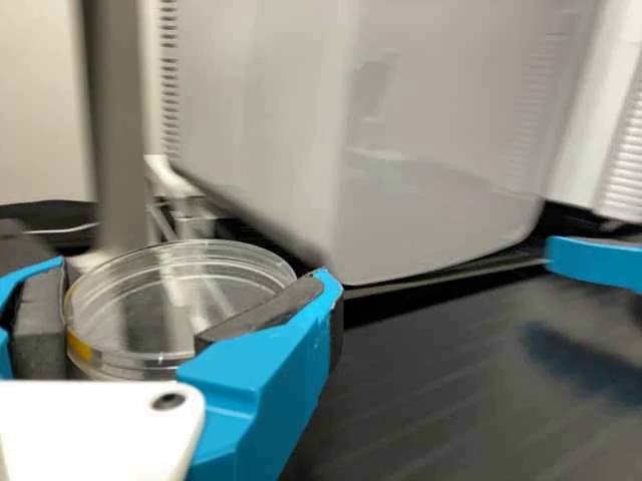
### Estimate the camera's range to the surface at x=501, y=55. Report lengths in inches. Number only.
12.2

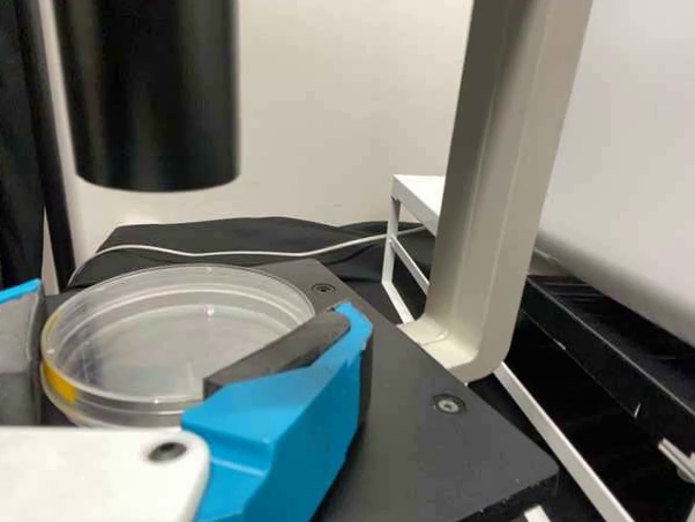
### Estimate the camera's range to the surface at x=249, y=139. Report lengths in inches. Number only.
32.1

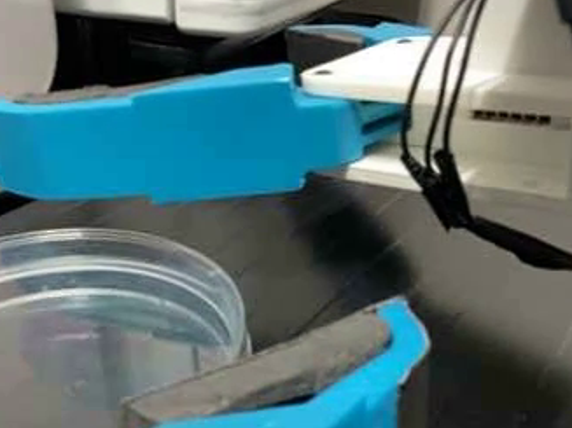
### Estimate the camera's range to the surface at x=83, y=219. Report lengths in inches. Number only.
10.7

